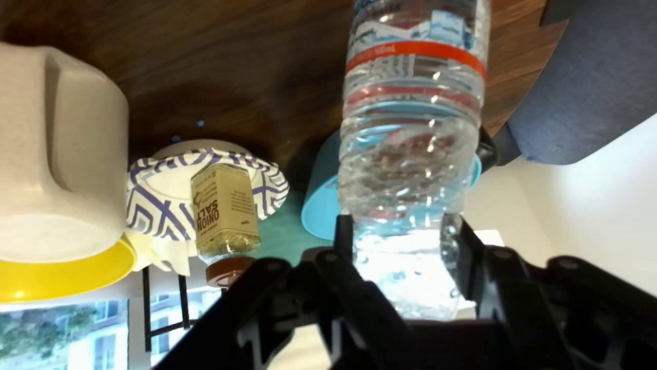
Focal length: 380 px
[INFO] 3D distance between the spot at pixel [406, 288] and the onion salt jar seen at [226, 210] (cm): 18.5
[INFO] lens-to-bottle seen at [410, 139] distance (cm): 15.2
[INFO] depth to the onion salt jar seen at [226, 210] (cm): 29.9
[INFO] viewer distance to the spot at pixel [284, 229] (cm): 36.8
[INFO] closer to camera (the spot at pixel [322, 217] vs the spot at pixel [62, 73]): spot at pixel [62, 73]
[INFO] camera range to the spot at pixel [406, 288] (cm): 15.5
